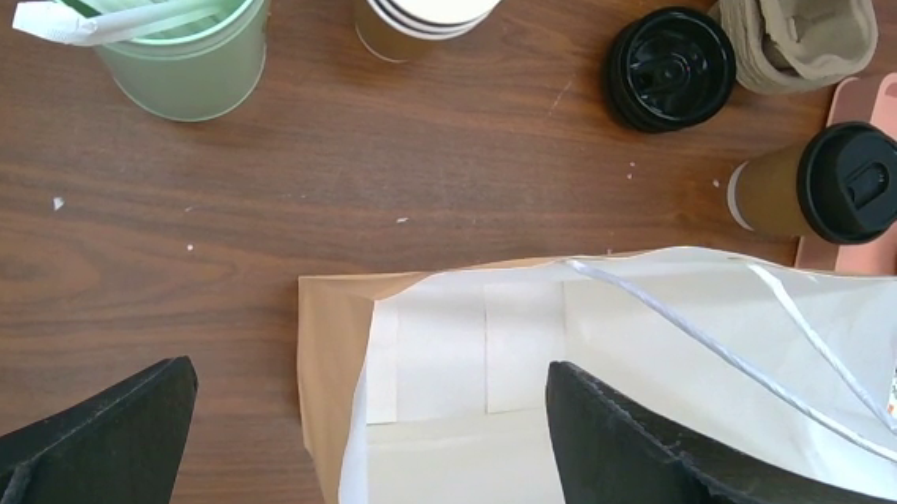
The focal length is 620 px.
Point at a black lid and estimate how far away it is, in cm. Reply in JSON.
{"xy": [850, 161], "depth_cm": 42.5}
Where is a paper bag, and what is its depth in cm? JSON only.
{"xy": [420, 367], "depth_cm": 46.3}
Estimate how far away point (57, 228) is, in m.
0.402
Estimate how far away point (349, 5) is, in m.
0.443
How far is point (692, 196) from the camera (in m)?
0.515
